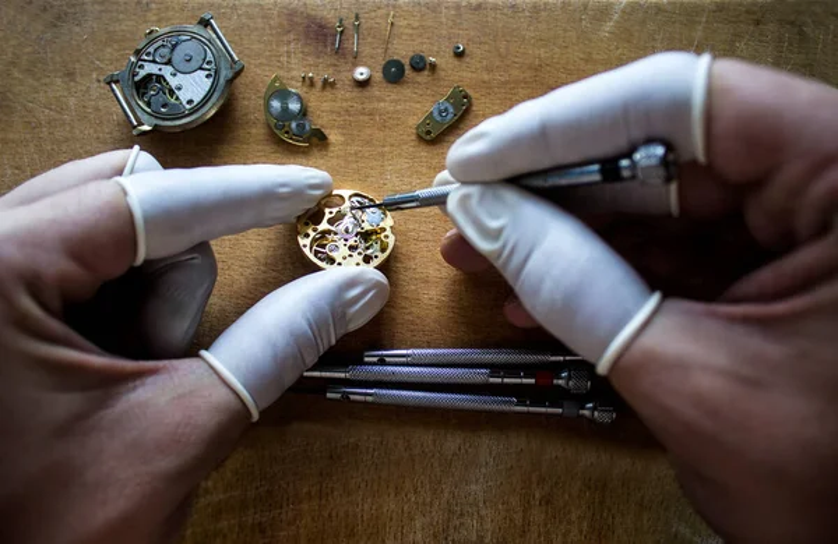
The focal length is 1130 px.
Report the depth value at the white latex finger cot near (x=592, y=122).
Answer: Maybe 29.8 cm.
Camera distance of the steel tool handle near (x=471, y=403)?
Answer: The camera is 35.0 cm from the steel tool handle near (x=471, y=403).
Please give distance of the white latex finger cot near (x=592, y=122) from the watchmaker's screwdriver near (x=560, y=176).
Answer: approx 1.9 cm
